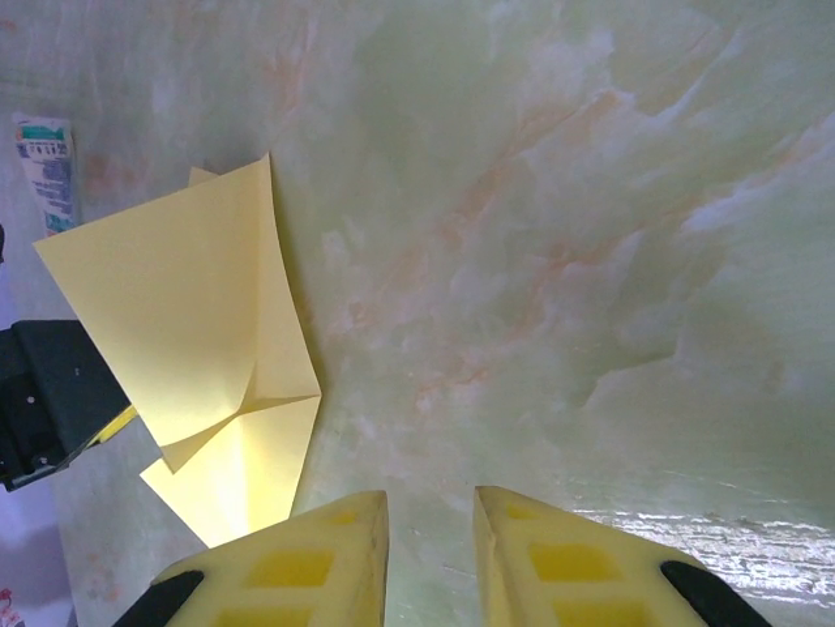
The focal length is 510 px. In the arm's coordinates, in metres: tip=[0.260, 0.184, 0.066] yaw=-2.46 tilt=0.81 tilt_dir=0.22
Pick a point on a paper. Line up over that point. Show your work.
Paper: at (175, 286)
Spot straight below the gripper: (572, 434)
Gap right in the image ≈ -0.145 m
Gap up in the image ≈ 0.038 m
Image right, in the arm's axes = (cos(yaw), sin(yaw)) = (cos(-2.46), sin(-2.46)) = (-0.777, -0.630)
Image up, in the arm's axes = (-sin(yaw), cos(yaw)) = (0.630, -0.777)
Move = gap right · image right + gap up · image up = -0.145 · (-0.777, -0.630) + 0.038 · (0.630, -0.777) = (0.137, 0.062) m
Target = tip + move = (0.260, 0.184) + (0.137, 0.062) = (0.397, 0.246) m
Length of the move = √(0.137² + 0.062²) = 0.150 m
Lined up before moving (within 0.02 m)? 0.150 ≥ 0.02, so no
